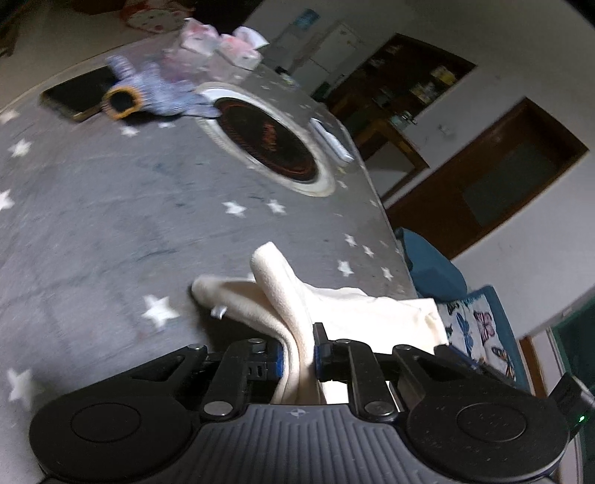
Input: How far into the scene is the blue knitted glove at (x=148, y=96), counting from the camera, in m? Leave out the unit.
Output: 0.23
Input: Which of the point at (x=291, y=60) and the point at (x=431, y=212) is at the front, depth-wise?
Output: point at (x=431, y=212)
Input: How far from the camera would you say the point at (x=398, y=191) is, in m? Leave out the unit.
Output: 2.57
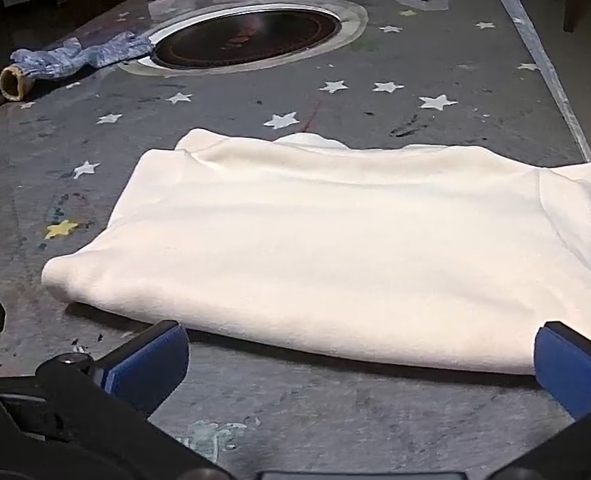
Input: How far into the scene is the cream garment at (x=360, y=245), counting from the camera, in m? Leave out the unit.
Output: 0.25
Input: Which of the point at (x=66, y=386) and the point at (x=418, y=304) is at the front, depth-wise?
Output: point at (x=66, y=386)
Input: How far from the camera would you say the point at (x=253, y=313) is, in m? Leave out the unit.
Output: 0.22
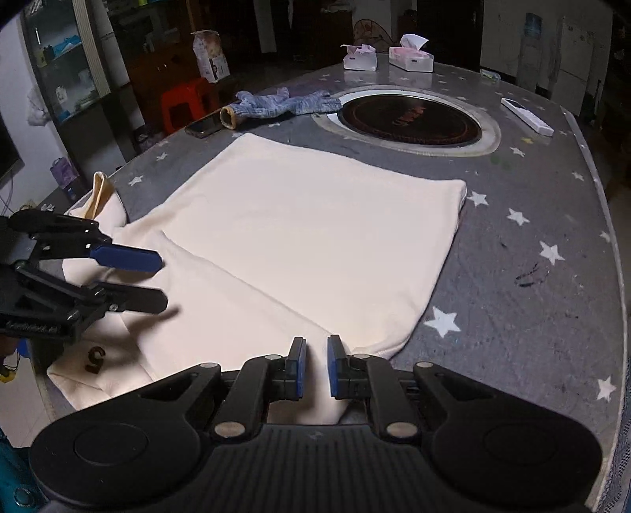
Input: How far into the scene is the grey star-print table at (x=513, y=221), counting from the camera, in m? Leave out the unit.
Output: 0.24
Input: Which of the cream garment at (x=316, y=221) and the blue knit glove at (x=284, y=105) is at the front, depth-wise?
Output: cream garment
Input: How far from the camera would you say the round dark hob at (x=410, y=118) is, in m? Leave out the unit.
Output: 0.40
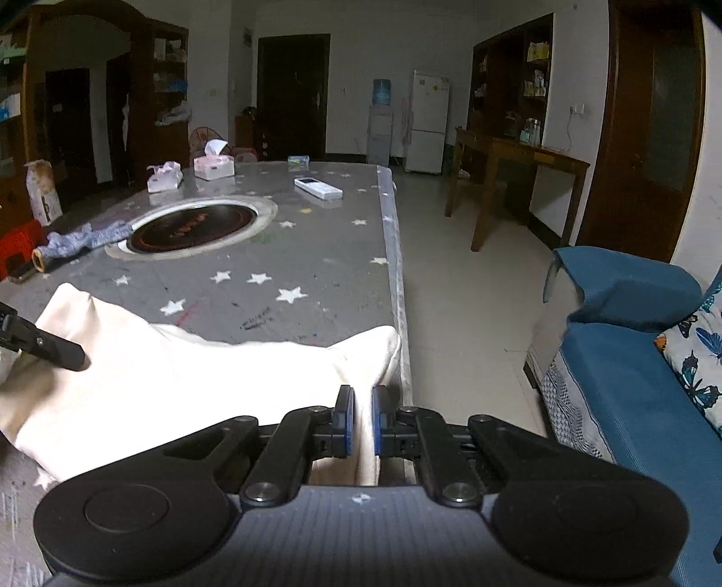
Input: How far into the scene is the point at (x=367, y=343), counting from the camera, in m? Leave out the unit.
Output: 0.18
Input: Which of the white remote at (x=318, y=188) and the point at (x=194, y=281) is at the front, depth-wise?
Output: point at (x=194, y=281)
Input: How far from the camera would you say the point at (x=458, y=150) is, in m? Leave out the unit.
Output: 2.42
